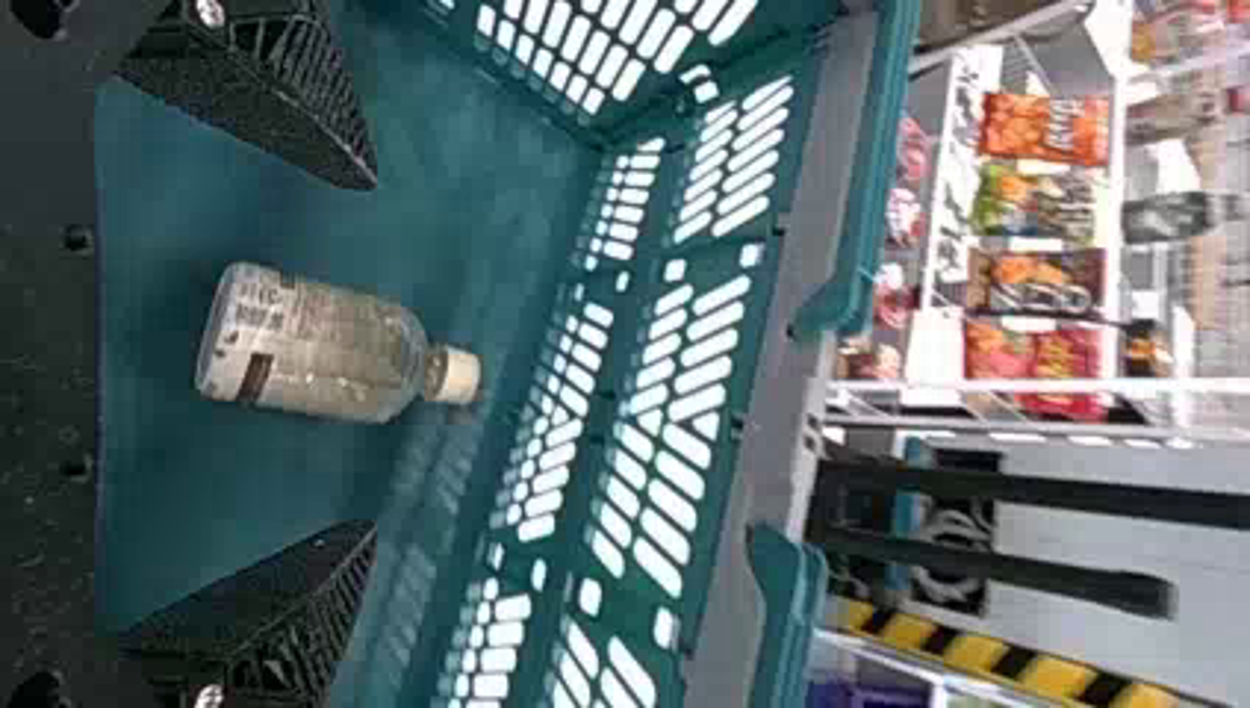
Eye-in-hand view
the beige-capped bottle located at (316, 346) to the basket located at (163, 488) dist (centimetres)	10.7
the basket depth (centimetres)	30.6
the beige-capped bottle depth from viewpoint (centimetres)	29.3
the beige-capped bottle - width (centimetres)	6.1
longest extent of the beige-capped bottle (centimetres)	13.9
